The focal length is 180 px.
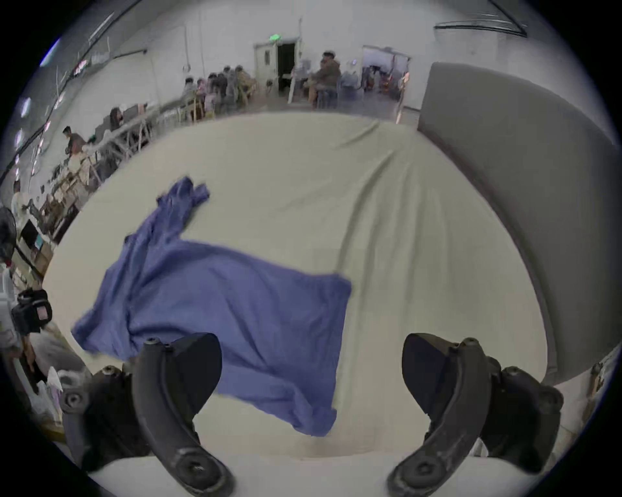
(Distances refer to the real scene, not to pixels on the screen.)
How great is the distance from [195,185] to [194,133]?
74.0cm

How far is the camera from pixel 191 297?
0.247 metres

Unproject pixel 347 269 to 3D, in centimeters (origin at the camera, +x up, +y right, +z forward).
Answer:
(-3.3, 5.8, 28.9)

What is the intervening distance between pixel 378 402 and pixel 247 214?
1.297 feet

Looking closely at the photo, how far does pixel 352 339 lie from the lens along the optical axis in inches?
8.76

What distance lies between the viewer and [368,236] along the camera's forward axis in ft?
1.086

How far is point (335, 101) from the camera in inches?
136.80

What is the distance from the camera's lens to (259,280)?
10.59 inches

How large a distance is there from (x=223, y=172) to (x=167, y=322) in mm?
435

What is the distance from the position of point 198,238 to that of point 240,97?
509.8 cm

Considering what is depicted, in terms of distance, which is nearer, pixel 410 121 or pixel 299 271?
pixel 299 271

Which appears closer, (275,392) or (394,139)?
(275,392)

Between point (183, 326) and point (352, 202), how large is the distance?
0.395 m

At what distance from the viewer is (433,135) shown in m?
0.751

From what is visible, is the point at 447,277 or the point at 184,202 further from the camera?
the point at 184,202

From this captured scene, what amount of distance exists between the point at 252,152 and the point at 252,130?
1.002 feet

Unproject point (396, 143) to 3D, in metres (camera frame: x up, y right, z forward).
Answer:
(0.452, 0.368, 0.656)

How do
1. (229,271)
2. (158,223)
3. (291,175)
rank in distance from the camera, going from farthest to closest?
1. (291,175)
2. (158,223)
3. (229,271)

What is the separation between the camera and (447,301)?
24.9 cm

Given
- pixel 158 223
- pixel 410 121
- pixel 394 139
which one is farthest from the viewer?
pixel 410 121

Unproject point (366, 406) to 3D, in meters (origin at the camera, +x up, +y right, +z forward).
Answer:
(-0.197, 0.070, 0.167)

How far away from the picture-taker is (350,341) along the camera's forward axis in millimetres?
221

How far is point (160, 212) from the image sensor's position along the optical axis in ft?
1.100
